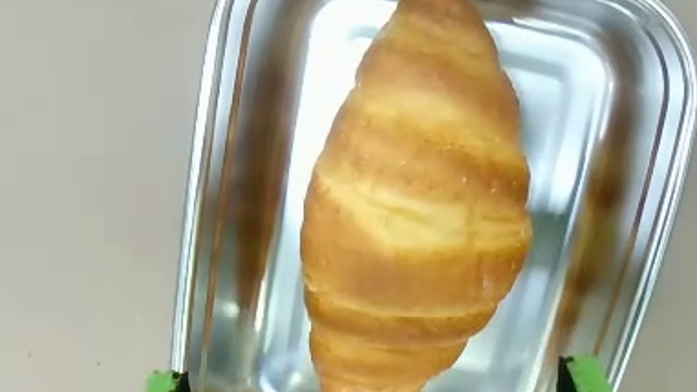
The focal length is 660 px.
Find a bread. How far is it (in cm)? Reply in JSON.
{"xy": [412, 209], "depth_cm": 17.8}
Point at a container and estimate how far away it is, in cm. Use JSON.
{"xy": [644, 66], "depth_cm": 17.2}
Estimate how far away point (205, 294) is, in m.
0.197
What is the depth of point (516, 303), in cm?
22.5
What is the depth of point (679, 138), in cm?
15.5
